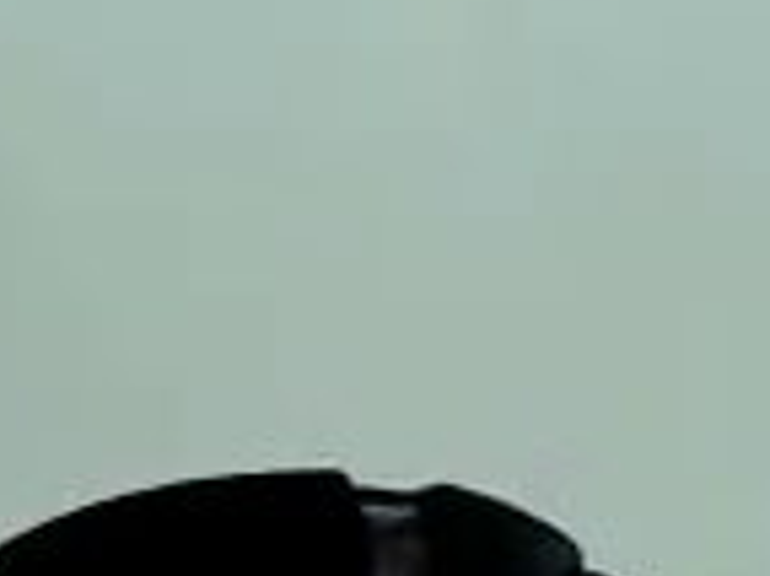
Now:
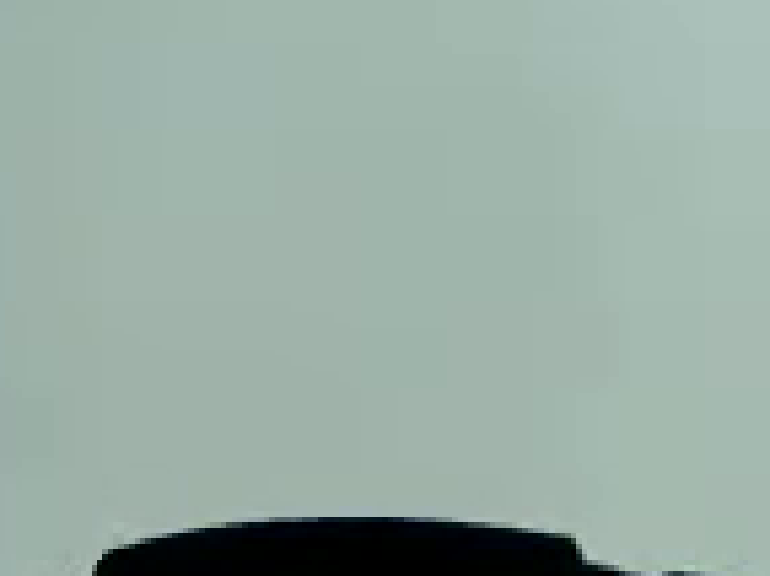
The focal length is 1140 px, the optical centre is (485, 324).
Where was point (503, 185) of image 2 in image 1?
[236, 205]
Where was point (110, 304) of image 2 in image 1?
out of view
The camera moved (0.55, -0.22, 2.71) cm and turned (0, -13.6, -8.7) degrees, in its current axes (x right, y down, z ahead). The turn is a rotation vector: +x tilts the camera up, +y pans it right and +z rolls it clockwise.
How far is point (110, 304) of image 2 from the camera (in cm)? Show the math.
In image 1: out of view, so can't triangulate
Estimated depth ≈ 19.5 cm
